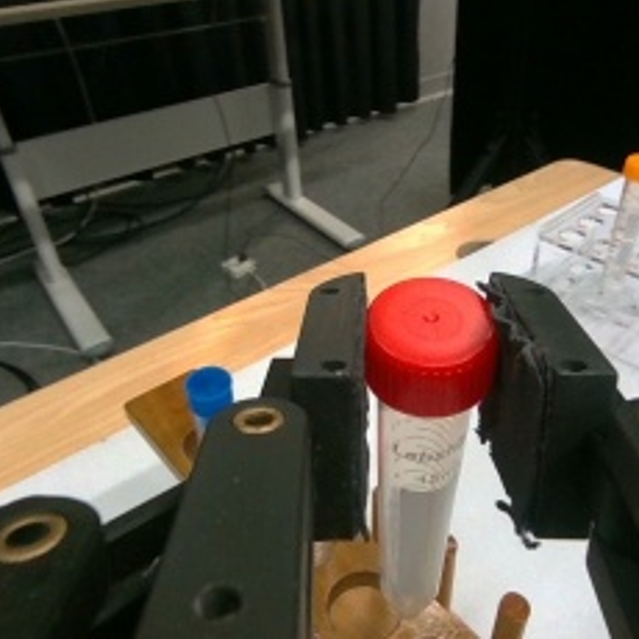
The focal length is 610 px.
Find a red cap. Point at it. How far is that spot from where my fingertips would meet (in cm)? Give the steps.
Where the fingertips would meet: pixel (420, 346), depth ≈ 11.4 cm
Red cap: pixel (429, 323), depth ≈ 8.6 cm
Forward = object depth - fingertip depth = 8.6 - 11.4 = -2.8 cm
Right of the fingertips ≈ -0.1 cm
Down from the fingertips ≈ -0.5 cm
Total distance = sqrt(forward^2 + right^2 + down^2) = sqrt((-2.8)^2 + (-0.1)^2 + (-0.5)^2) = 2.8 cm
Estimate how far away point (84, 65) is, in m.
1.80
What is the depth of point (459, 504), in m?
0.31
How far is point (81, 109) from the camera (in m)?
1.84
